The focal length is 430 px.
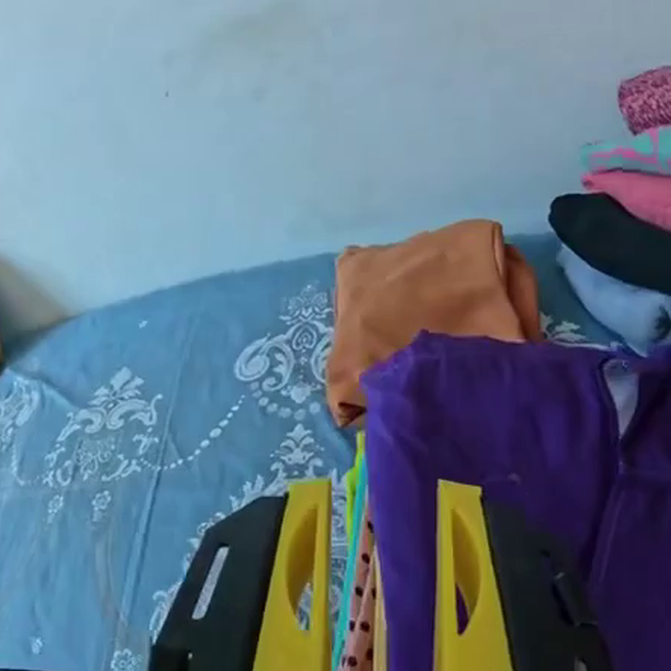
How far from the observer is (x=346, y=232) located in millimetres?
1004

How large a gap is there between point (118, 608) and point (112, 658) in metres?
0.072

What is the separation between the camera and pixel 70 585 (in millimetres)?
513

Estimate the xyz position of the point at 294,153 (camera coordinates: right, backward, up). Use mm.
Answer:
(-91, -911, 392)

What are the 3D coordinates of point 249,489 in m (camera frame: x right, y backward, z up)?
(-0.126, -0.566, -0.209)

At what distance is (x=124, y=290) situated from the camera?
1160 millimetres

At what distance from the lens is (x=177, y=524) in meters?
0.552

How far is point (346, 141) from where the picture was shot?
880 mm

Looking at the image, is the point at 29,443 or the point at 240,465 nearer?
the point at 240,465

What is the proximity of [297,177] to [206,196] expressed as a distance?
0.699 feet

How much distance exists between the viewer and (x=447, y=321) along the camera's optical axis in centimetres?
64.3

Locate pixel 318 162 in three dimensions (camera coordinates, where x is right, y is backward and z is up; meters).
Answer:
(-0.041, -0.916, 0.372)

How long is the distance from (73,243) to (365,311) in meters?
0.879

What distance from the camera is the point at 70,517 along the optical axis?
62.2cm

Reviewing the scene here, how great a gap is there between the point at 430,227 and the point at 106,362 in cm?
78.9

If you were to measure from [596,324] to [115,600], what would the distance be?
0.888 metres

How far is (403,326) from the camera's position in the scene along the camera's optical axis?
2.098 ft

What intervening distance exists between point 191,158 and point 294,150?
228mm

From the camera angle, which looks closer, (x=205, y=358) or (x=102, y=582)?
(x=102, y=582)

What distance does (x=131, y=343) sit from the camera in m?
0.977

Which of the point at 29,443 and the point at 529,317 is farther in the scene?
the point at 29,443
